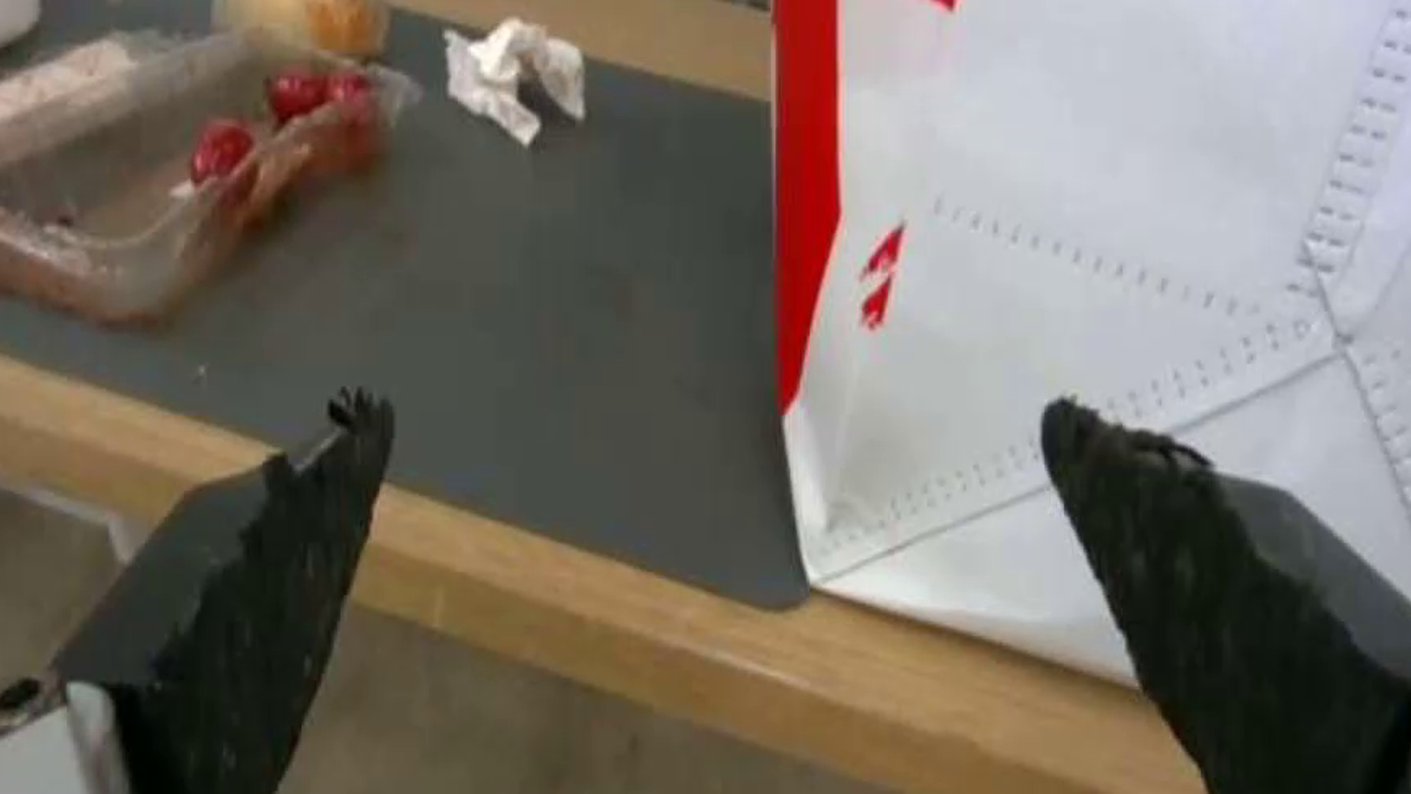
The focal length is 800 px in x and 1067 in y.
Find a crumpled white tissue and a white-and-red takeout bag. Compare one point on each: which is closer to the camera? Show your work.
Crumpled white tissue: pixel (520, 70), depth ≈ 46.8 cm
White-and-red takeout bag: pixel (1112, 198), depth ≈ 19.1 cm
Comparison: 19.1 < 46.8
Closer: white-and-red takeout bag
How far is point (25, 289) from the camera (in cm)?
29.4
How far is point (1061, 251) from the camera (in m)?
0.20
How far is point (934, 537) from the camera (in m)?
0.24
